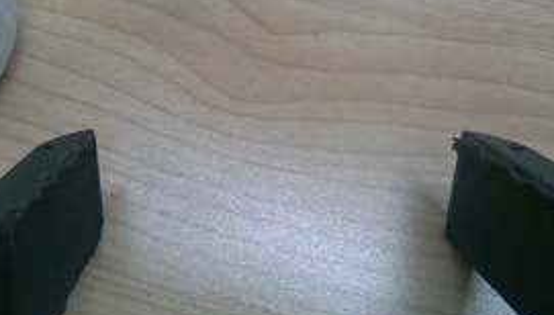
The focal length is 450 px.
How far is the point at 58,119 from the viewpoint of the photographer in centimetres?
11.1

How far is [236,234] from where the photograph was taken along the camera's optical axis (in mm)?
103

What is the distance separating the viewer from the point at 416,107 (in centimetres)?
12.1

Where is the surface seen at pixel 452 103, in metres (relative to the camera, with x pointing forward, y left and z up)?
(0.123, -0.047, 0.015)

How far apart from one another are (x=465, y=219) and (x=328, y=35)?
0.066 metres

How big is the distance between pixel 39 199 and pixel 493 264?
0.249 ft

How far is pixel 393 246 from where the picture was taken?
105 mm

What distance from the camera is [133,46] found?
123mm

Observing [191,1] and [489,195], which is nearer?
[489,195]

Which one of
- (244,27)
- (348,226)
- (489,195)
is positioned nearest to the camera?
(489,195)

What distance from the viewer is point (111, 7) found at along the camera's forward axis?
129mm

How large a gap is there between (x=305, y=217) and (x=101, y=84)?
0.213ft

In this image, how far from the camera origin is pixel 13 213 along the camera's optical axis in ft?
0.193

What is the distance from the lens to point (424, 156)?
4.54 inches

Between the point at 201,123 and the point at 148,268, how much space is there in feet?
0.126

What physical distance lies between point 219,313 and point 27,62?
0.283 ft

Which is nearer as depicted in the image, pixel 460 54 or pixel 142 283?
pixel 142 283

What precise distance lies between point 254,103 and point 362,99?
29mm

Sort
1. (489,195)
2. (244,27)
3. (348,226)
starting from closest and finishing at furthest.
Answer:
(489,195)
(348,226)
(244,27)

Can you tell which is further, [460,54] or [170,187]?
[460,54]

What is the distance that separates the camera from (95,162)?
83 millimetres

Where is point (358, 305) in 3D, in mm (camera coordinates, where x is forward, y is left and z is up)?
(98, -17, -31)

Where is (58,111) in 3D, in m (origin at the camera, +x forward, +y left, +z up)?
(0.112, 0.058, 0.012)
